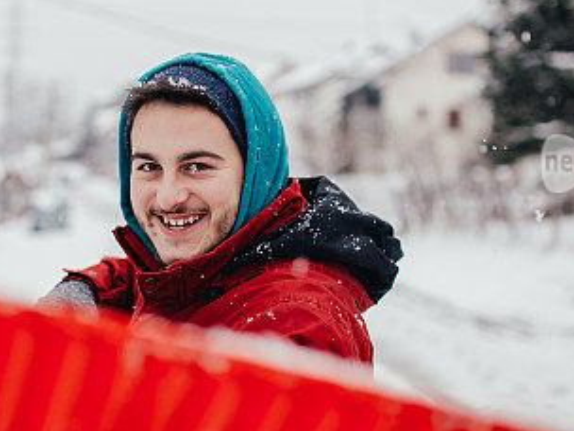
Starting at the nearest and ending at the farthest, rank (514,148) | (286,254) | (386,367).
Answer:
(286,254) → (386,367) → (514,148)

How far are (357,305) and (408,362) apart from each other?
7221 mm

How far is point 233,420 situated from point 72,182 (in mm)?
78601

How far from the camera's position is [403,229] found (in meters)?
20.1

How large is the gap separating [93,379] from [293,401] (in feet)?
0.56

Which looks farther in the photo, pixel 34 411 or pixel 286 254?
pixel 286 254

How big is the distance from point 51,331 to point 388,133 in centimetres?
3348

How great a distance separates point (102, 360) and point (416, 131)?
36.3m

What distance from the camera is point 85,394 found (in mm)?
614

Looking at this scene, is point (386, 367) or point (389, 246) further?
point (386, 367)

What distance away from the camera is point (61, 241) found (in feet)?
83.0

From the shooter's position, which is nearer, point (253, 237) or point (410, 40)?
point (253, 237)

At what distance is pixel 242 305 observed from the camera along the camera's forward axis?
1.07 meters

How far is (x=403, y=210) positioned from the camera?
68.0ft

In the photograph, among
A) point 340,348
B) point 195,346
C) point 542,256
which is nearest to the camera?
point 195,346

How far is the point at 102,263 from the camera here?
1651mm

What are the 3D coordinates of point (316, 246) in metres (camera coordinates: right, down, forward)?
(0.05, 0.05, 1.27)

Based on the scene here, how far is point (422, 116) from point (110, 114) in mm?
35622

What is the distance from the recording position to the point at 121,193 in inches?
63.5

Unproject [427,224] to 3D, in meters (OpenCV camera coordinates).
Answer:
(3.73, 0.19, 20.07)

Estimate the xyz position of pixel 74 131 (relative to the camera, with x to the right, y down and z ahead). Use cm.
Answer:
(-1843, -726, 5964)

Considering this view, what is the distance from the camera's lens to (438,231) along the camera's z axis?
19689mm

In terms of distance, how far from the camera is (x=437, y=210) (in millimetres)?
19756
